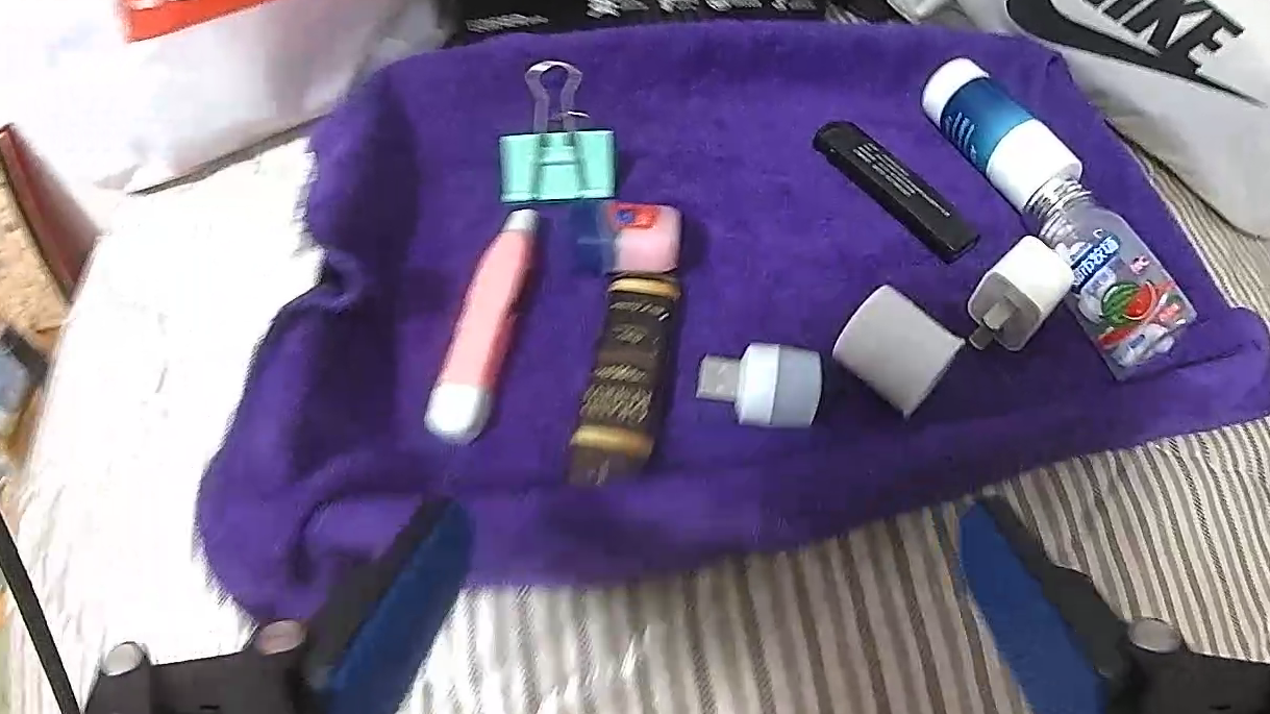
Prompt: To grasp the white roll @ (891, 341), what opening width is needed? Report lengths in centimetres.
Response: 3.3 cm

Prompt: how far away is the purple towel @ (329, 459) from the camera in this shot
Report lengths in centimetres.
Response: 15.0 cm

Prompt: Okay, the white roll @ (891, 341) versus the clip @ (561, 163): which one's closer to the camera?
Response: the white roll

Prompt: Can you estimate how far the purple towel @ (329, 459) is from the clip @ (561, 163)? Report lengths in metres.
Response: 0.138 m

